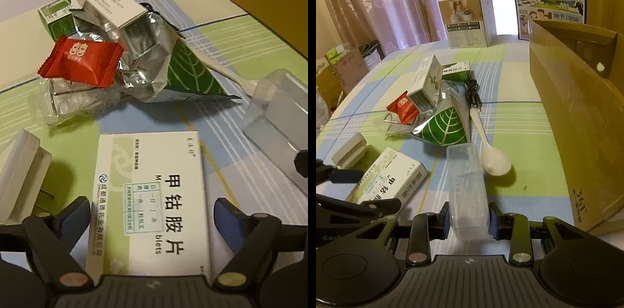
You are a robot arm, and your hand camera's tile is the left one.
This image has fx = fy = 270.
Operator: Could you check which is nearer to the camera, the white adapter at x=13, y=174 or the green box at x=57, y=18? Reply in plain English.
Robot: The white adapter is closest.
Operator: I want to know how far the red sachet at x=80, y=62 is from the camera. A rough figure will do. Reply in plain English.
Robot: I'd estimate 20 cm.
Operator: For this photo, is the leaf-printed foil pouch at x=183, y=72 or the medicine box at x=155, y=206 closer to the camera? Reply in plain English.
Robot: It looks like the medicine box is nearer.
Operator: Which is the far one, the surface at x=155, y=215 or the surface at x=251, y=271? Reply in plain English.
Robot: My answer is the surface at x=155, y=215.
